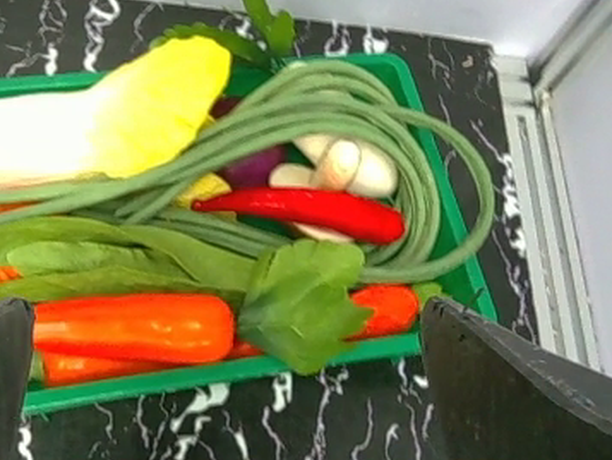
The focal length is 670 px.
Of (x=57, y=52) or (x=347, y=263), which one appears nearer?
(x=347, y=263)

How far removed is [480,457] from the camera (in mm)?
119

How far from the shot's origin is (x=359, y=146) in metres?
0.505

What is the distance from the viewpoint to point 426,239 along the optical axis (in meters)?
0.506

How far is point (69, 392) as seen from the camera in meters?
0.393

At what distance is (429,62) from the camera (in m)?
0.655

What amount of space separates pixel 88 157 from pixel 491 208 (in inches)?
11.30

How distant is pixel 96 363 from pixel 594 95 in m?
0.494

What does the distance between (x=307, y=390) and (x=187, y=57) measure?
250 mm

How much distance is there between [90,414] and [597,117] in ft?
1.636

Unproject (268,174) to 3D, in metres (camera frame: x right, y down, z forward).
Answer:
(-0.030, -0.043, 0.513)

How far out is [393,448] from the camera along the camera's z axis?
484 mm

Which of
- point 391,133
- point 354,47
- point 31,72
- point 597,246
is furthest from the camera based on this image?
point 354,47

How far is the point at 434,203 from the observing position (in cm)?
50.8

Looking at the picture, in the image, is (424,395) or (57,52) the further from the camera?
(57,52)

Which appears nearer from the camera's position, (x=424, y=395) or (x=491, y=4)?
(x=424, y=395)

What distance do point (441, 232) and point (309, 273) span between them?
0.122m

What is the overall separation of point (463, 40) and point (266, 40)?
0.877 feet

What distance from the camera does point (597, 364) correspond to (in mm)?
574

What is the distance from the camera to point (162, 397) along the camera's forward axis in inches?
18.26

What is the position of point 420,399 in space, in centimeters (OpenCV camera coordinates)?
(8.4, 12.4, 50.5)

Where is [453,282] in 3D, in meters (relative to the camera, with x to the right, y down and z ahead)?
(0.105, 0.038, 0.496)

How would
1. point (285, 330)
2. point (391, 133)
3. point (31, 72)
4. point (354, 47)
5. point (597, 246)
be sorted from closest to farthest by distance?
point (285, 330) → point (391, 133) → point (31, 72) → point (597, 246) → point (354, 47)
